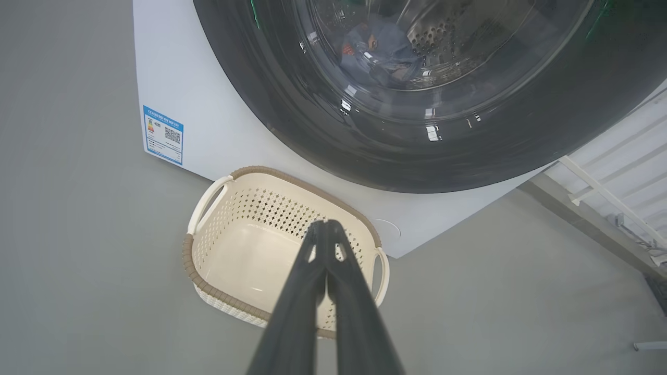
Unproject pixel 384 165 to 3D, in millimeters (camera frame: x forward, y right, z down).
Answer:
(355, 72, -22)

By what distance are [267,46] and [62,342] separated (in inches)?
17.03

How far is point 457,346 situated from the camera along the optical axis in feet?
1.81

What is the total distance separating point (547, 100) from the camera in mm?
266

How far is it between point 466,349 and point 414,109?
1.797ft

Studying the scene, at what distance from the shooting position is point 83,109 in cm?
47.3

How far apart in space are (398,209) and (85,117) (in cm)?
61.8

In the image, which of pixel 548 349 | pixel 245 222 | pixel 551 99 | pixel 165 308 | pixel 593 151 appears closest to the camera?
pixel 551 99

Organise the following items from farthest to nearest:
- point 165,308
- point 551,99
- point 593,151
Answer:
point 593,151, point 165,308, point 551,99

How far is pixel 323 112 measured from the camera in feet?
1.07

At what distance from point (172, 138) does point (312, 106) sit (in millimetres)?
274

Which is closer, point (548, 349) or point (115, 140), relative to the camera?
point (115, 140)

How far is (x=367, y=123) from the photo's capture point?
34.0cm

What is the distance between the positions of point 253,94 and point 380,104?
168 mm

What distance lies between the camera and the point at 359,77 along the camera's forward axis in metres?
0.36

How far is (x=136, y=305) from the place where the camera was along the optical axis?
349mm

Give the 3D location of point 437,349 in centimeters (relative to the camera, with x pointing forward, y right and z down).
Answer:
(52.2, 21.7, 35.0)

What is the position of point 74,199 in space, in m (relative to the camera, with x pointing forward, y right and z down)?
(0.385, -0.407, 0.027)

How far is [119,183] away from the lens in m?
0.43

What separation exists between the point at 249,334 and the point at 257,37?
412 mm

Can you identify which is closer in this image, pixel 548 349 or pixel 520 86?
pixel 520 86

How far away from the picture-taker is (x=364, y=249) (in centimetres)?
46.4

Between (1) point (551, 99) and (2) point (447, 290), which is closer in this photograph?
(1) point (551, 99)
